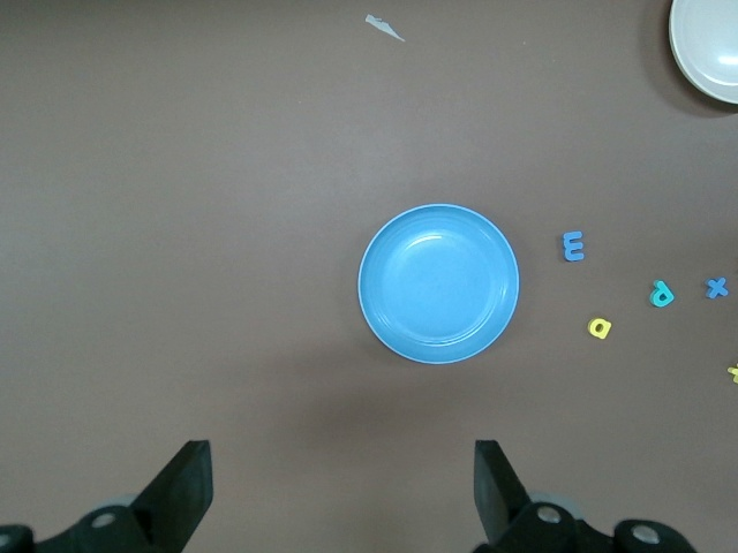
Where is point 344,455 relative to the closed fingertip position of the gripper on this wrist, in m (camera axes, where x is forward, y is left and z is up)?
(0.427, 0.027, -0.169)

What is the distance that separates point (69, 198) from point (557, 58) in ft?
2.07

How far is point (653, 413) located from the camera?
0.59m

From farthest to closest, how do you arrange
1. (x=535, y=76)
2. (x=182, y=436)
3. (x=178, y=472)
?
(x=182, y=436) → (x=535, y=76) → (x=178, y=472)

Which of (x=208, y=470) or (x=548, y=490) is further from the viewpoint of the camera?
(x=548, y=490)

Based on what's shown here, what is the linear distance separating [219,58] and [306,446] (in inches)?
19.83

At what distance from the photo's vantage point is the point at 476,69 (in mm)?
547

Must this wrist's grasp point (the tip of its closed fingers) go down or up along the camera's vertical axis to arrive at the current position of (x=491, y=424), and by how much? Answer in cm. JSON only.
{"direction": "down", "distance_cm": 12.7}

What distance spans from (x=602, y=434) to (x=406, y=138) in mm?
467

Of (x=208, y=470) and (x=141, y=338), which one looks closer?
(x=208, y=470)

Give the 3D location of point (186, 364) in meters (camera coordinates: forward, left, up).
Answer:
(0.577, 0.242, -0.108)

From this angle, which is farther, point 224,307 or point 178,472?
point 224,307

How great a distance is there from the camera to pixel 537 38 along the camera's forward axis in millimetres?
545

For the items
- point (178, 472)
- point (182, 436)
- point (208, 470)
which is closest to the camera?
point (178, 472)

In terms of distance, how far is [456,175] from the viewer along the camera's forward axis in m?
0.56

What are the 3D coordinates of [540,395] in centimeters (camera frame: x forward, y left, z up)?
(58.7, -22.1, -15.1)

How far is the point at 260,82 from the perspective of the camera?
0.55m

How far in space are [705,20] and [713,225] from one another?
0.815 ft

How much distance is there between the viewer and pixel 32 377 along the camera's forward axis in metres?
0.58

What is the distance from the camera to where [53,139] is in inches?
21.61

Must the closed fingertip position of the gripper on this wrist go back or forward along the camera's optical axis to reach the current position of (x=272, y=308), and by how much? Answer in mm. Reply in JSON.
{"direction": "forward", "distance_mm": 407}

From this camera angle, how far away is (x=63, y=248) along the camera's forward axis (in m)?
0.56

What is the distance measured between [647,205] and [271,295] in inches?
19.41

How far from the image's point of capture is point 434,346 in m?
0.56

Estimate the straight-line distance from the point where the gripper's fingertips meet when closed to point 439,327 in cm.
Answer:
41.5

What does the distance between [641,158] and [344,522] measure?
614mm

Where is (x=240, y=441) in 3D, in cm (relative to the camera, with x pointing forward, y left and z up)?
(58.8, 17.5, -21.2)
